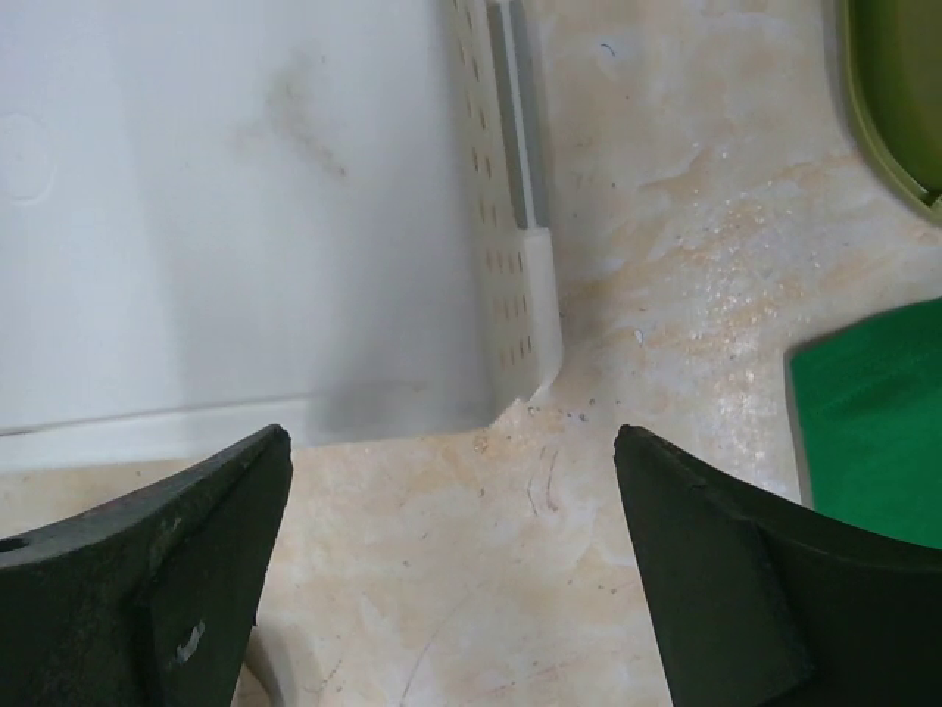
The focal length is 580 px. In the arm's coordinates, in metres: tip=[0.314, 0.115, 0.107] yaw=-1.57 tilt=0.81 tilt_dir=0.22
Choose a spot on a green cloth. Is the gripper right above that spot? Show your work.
Green cloth: pixel (869, 383)
Where the gripper would land: (464, 429)
Gap right in the image ≈ 0.128 m
Gap up in the image ≈ 0.008 m
Image right, in the arm's axes = (cos(yaw), sin(yaw)) = (cos(-1.57), sin(-1.57)) = (0.001, -1.000)
Image up, in the arm's axes = (-sin(yaw), cos(yaw)) = (1.000, 0.001)
Move = gap right × image right + gap up × image up = 0.128 × (0.001, -1.000) + 0.008 × (1.000, 0.001) = (0.008, -0.128) m
Goal = tip + move = (0.314, 0.115) + (0.008, -0.128) = (0.322, -0.013) m
Distance to move = √(0.008² + (-0.128)²) = 0.128 m
Lined up (within 0.02 m)? 0.128 ≥ 0.02, so no
